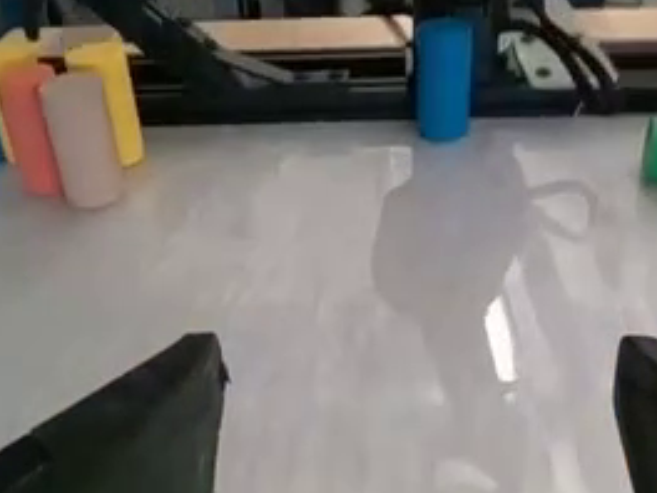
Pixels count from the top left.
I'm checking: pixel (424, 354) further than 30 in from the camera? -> No
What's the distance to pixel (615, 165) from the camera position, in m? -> 0.415 m
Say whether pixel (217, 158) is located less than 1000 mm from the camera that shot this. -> Yes
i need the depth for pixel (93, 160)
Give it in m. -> 0.395 m
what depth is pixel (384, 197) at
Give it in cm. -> 39.9 cm
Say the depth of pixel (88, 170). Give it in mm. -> 396 mm
